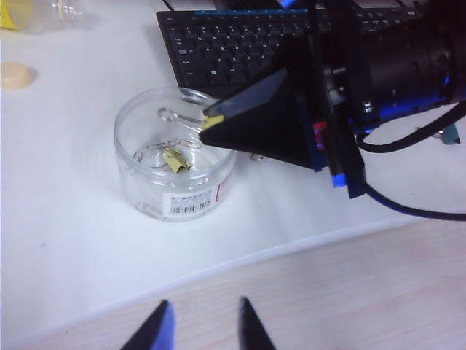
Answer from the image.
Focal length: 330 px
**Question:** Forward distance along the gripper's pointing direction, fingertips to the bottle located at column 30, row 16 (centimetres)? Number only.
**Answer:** 37.3

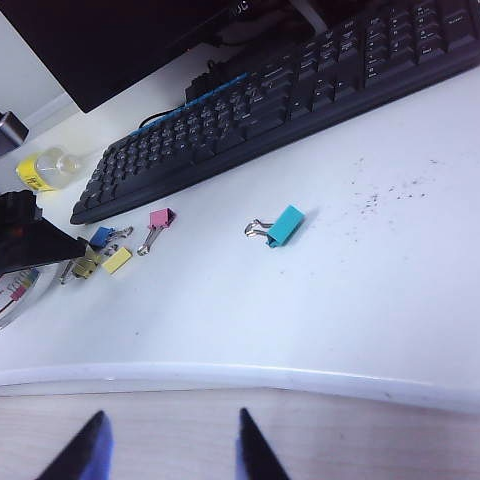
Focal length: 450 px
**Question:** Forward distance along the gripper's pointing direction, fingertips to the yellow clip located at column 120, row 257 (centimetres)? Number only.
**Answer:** 27.3

